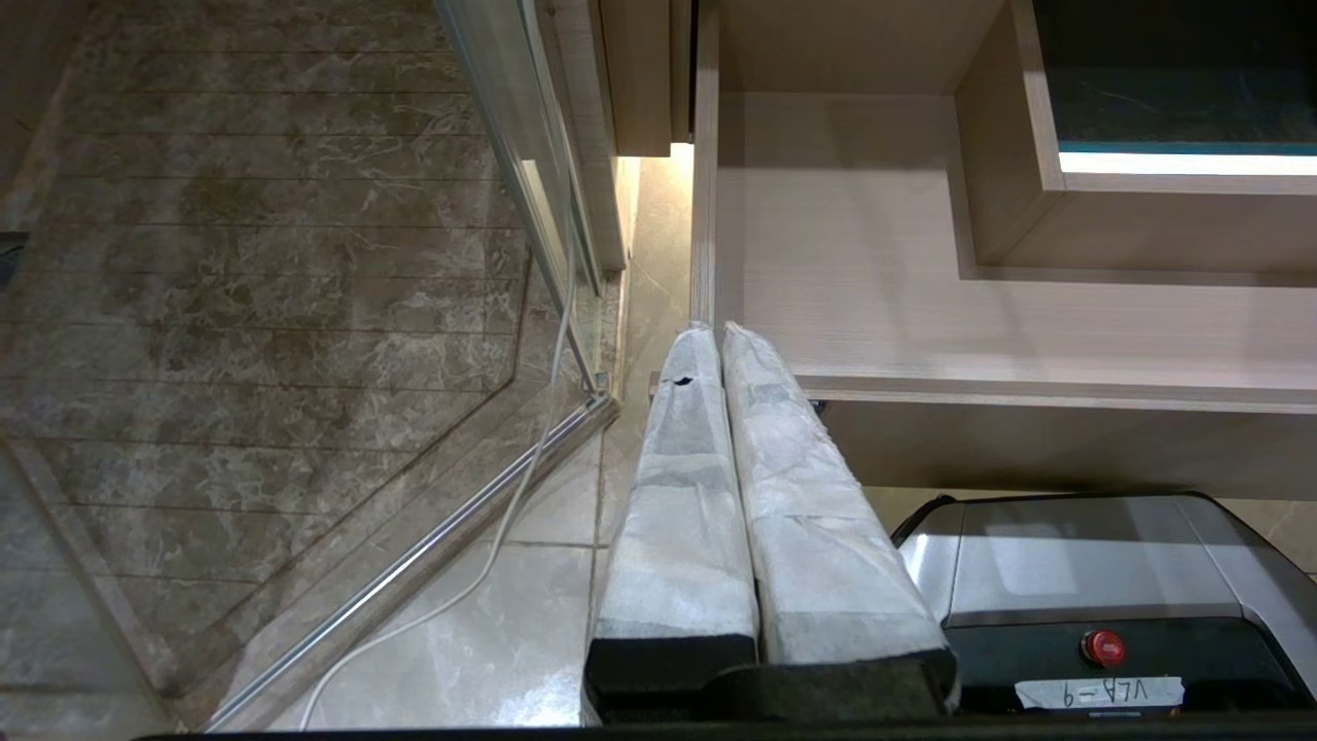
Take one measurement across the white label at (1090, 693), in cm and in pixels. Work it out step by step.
True size: about 12.4 cm
Edge pixels: (1018, 696), (1183, 690)
Size in the image = sqrt((1183 - 1018)^2 + (696 - 690)^2) = 165 px
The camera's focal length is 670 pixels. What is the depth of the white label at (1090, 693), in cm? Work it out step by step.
Depth = focal length * true size / size in the image = 670 * 12.4 / 165 = 50.4 cm
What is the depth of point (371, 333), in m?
0.81
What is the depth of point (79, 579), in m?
0.70
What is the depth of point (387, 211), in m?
0.88
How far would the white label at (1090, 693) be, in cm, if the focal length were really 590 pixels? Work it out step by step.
Depth = focal length * true size / size in the image = 590 * 12.4 / 165 = 44.3 cm
